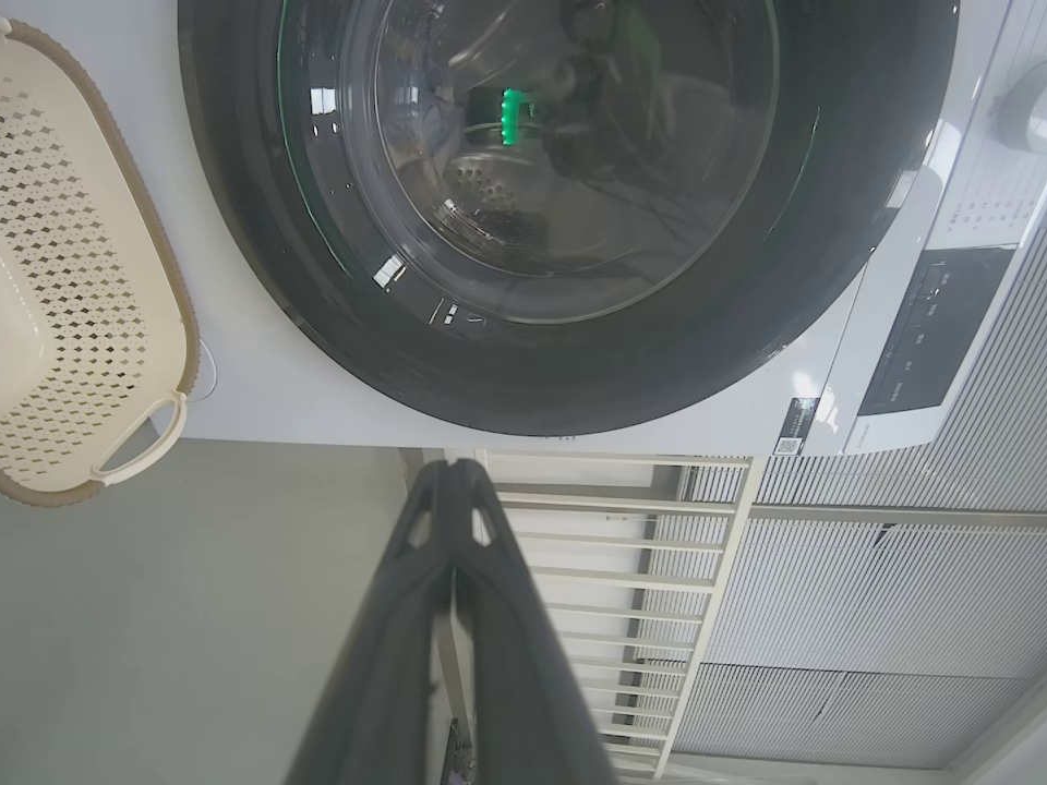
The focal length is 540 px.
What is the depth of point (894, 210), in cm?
29.9
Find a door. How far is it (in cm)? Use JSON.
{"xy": [292, 272], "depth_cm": 38.4}
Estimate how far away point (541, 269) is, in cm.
42.1
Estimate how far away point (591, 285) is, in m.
0.41
